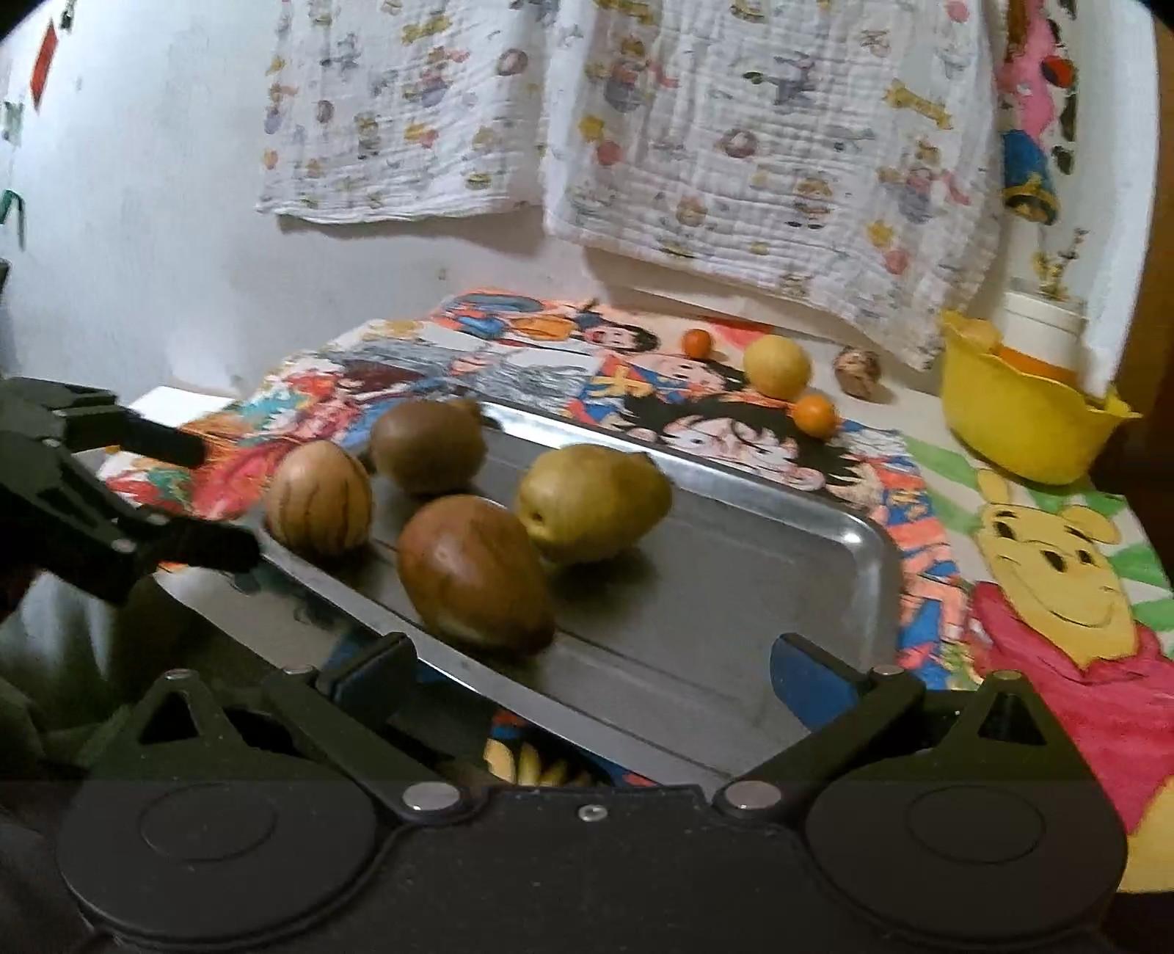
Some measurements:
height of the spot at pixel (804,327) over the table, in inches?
1.5in.

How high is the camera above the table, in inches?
6.6in.

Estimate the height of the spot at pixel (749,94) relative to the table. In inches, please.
10.9in.

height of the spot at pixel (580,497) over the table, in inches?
1.6in.

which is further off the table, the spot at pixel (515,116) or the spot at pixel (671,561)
The spot at pixel (515,116).

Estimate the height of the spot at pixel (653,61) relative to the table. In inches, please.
11.8in.

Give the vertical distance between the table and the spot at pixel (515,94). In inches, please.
10.3in.

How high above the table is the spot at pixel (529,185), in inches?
5.9in.

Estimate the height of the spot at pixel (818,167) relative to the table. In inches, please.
8.4in.

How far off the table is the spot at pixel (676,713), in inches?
0.0in.

